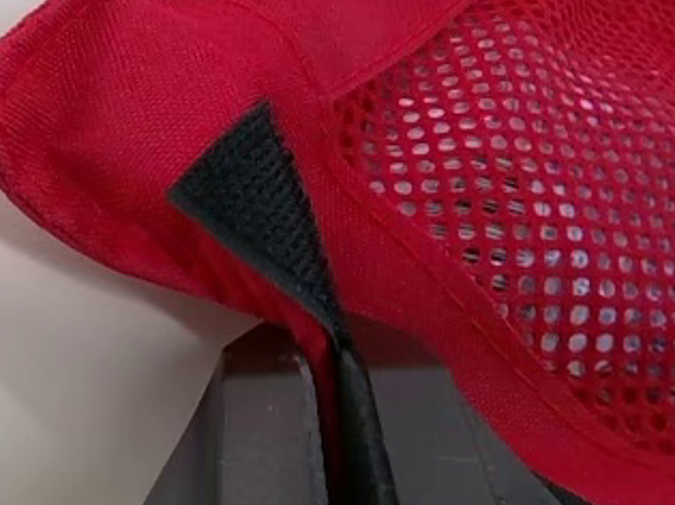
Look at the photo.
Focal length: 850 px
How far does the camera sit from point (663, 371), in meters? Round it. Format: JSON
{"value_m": 0.12}
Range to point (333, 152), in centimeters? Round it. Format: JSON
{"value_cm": 10}
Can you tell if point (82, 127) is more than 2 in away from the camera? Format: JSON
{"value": true}
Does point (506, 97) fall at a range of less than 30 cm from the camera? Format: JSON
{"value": true}
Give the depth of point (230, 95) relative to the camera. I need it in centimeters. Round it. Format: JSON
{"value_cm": 10}
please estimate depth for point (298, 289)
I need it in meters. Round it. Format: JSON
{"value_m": 0.09}
